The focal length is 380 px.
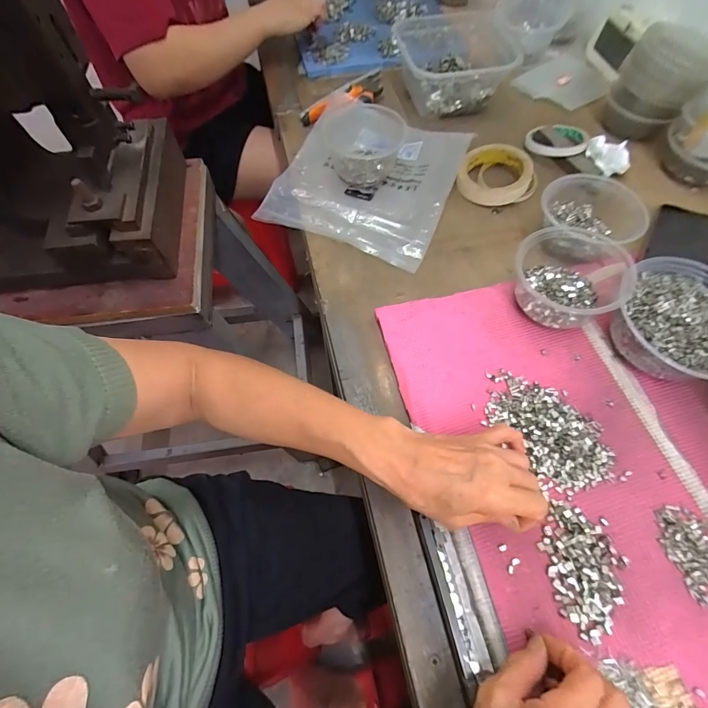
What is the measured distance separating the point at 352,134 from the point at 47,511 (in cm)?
57.2

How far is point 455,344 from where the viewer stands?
0.413m

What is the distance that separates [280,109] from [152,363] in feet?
1.650

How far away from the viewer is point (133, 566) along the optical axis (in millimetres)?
248

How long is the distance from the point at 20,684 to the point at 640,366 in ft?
1.707

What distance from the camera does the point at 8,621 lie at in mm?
184

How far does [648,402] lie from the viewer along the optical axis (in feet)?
1.256

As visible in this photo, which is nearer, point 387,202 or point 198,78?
point 387,202

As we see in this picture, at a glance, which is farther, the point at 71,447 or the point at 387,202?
the point at 387,202

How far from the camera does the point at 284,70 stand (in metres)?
0.645

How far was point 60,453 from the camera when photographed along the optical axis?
23.3cm

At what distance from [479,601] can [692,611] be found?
0.168 metres

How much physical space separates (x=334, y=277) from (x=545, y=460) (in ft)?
1.005

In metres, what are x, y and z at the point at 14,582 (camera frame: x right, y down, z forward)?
(-0.170, 0.115, 0.188)

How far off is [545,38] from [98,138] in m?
0.727

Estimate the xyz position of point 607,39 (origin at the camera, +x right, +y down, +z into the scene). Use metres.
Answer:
(0.441, -0.546, 0.652)

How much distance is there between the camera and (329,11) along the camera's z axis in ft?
2.406

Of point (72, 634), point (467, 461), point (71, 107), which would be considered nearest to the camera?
point (72, 634)

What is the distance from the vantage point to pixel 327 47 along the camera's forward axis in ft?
2.233

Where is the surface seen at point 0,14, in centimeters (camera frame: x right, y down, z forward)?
(-29.4, -28.2, 31.2)

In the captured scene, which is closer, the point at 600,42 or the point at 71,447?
the point at 71,447

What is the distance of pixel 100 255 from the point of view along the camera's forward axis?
0.459 m

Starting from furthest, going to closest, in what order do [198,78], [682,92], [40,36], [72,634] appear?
[198,78]
[682,92]
[40,36]
[72,634]
